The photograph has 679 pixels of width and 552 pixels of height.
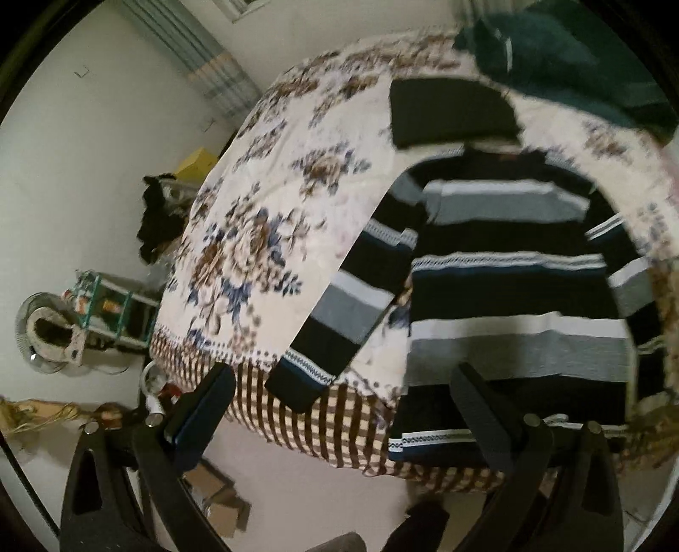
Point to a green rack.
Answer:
[110, 310]

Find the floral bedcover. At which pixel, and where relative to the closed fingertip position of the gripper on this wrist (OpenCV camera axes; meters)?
[276,178], offset (-0.182, -0.363, 0.562)

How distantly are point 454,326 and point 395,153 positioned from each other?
42.1 cm

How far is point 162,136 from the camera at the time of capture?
4.362 feet

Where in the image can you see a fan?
(47,331)

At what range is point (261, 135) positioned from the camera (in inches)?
34.02

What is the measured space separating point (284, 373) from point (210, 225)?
58.8cm

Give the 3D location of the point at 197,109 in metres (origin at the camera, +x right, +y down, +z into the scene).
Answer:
(-1.180, -1.514, 1.516)

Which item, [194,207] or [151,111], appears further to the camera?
[151,111]

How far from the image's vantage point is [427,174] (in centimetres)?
46.5

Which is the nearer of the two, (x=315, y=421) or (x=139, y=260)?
(x=315, y=421)

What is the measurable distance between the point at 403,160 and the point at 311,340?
0.44 metres

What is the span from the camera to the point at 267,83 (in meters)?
1.43

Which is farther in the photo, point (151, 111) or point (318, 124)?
point (151, 111)

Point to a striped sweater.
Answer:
(509, 289)

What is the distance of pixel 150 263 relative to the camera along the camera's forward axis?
1298 mm

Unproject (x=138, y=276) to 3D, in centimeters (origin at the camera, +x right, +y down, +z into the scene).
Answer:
(-129.2, -9.4, 129.9)

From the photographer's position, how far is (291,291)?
0.53m

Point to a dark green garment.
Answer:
[573,55]

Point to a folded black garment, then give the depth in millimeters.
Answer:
[450, 111], 450 millimeters

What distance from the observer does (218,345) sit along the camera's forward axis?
57.1cm

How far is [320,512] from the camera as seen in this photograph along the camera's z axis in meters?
0.80

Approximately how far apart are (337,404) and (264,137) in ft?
3.10
